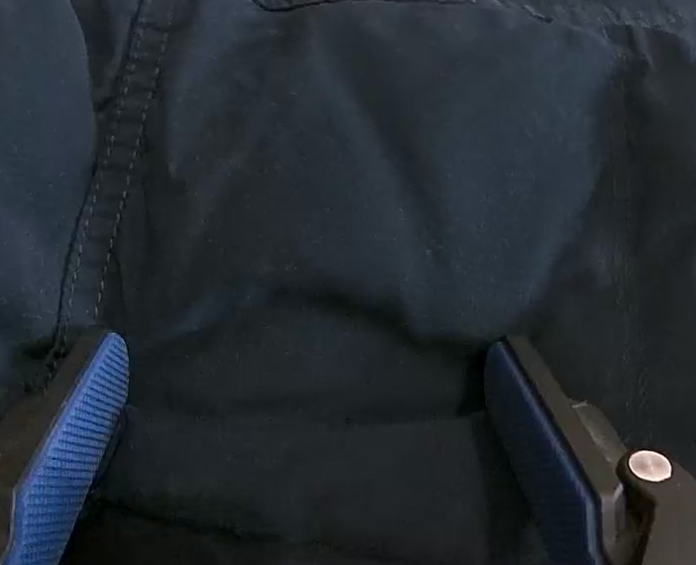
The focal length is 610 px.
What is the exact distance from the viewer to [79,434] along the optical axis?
0.288 ft

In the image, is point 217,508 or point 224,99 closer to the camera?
point 217,508

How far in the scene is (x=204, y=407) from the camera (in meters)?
0.113

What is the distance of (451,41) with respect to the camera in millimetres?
131

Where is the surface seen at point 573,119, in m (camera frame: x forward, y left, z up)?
(0.131, -0.053, 0.036)

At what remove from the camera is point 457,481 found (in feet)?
0.349

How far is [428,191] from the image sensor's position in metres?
0.122

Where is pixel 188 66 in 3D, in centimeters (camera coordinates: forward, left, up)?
(12.5, 3.5, 4.7)

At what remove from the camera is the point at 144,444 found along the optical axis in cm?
10.7

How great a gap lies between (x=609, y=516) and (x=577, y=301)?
62 mm

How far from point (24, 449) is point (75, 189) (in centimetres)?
6.2

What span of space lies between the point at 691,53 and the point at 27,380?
0.180 m

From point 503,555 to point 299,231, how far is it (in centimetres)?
7.2

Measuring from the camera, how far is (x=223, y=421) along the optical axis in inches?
4.40

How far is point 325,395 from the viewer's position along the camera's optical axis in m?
0.115

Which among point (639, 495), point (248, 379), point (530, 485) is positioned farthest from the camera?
point (248, 379)

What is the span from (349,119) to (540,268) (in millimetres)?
51

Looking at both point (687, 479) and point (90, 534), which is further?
point (90, 534)

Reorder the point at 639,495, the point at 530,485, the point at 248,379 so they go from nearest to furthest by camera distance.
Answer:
1. the point at 639,495
2. the point at 530,485
3. the point at 248,379

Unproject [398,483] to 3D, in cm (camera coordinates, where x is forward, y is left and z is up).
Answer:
(10.6, -0.9, -3.7)

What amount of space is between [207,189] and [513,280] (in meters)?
0.065

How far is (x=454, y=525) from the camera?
10.2 centimetres
